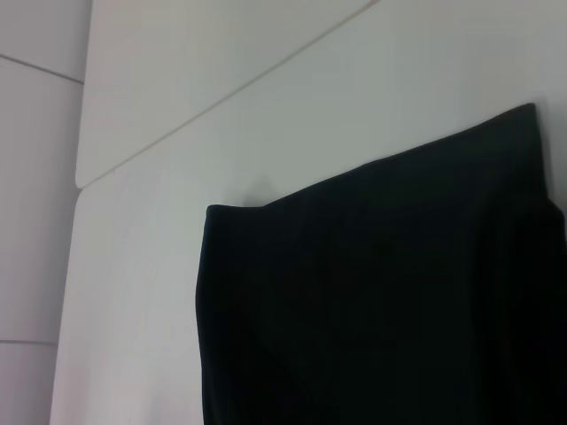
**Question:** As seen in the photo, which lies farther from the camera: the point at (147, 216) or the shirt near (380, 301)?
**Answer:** The point at (147, 216).

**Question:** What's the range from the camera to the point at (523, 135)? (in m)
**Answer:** 0.258 m.

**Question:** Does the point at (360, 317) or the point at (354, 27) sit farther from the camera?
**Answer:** The point at (354, 27).

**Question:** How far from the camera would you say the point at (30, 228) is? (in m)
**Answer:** 0.772 m.

